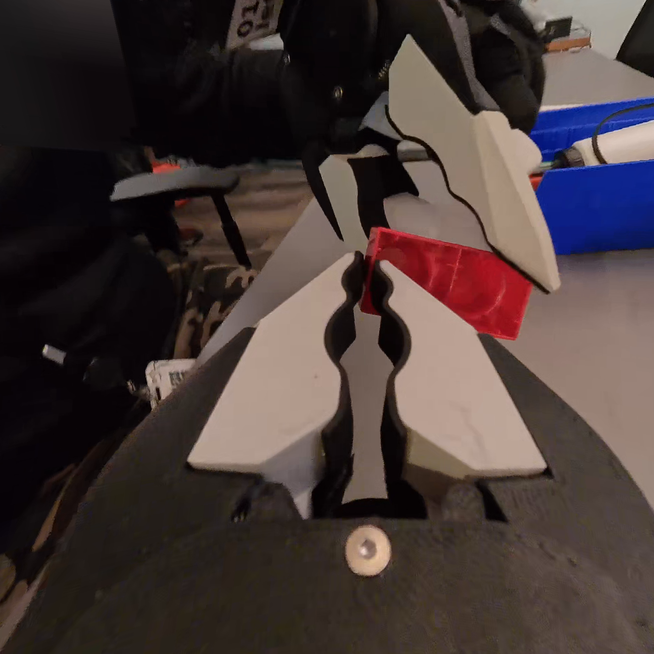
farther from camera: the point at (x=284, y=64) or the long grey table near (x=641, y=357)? the long grey table near (x=641, y=357)
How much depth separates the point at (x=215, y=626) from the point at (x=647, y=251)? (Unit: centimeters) 29.8 cm
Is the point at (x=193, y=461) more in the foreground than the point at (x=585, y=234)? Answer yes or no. yes
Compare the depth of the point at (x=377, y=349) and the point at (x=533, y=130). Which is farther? the point at (x=533, y=130)
